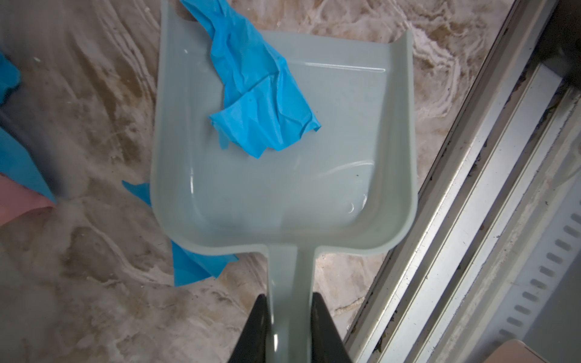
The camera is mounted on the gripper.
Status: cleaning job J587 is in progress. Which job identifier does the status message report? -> The status message reports job J587.
Seen from the camera, which is farther off, the blue scrap seen at (261, 103) or the point at (522, 305)? Format: JSON -> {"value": "point at (522, 305)"}
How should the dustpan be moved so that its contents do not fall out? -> Keep it level and move slowly.
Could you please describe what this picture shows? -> A gripper is positioned at the handle of a pale dustpan on a marbled floor, with crumpled coloured scraps in and around the pan and a metal sliding-door track to the right.
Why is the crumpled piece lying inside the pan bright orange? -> It is blue, not orange.
So how far away from us is the dustpan seen at (283, 194) in this picture? [cm] Format: JSON -> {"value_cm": 11.8}
